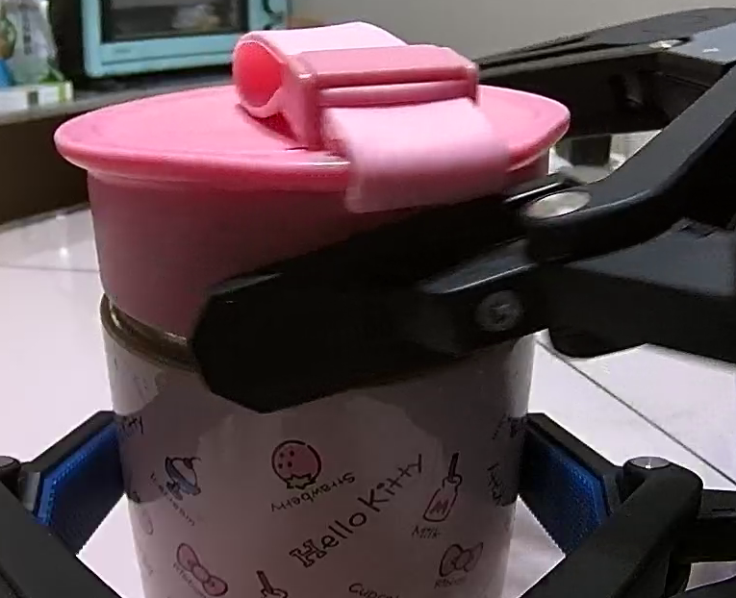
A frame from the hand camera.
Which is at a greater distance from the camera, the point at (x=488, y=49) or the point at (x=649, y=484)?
the point at (x=488, y=49)

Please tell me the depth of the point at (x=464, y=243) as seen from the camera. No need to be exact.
0.09 metres

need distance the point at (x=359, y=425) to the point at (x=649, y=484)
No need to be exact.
0.04 metres

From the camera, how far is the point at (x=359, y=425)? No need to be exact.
0.10 metres

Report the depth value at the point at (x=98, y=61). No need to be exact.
1.04 metres

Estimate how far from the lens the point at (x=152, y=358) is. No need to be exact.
0.10 metres

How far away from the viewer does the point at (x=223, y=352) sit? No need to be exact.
0.09 metres

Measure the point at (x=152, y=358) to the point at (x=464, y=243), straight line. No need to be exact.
0.05 metres

